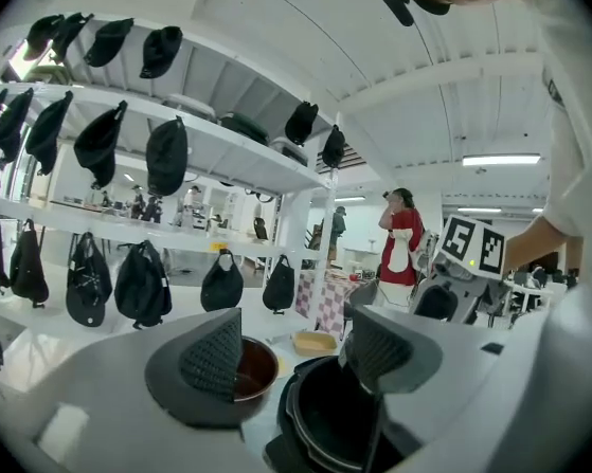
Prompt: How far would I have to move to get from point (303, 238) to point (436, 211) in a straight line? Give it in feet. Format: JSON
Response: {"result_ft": 12.8}

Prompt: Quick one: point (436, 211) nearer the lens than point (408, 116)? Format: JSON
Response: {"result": false}

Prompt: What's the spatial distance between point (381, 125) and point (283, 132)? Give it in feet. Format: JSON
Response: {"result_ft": 6.0}

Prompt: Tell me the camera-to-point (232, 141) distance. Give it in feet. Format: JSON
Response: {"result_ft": 1.8}

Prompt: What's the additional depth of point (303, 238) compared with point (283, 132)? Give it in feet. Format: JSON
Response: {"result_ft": 1.1}

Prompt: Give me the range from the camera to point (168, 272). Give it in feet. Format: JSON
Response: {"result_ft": 6.3}

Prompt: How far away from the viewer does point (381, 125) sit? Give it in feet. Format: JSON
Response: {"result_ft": 6.2}

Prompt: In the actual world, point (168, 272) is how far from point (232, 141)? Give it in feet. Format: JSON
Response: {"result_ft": 7.5}

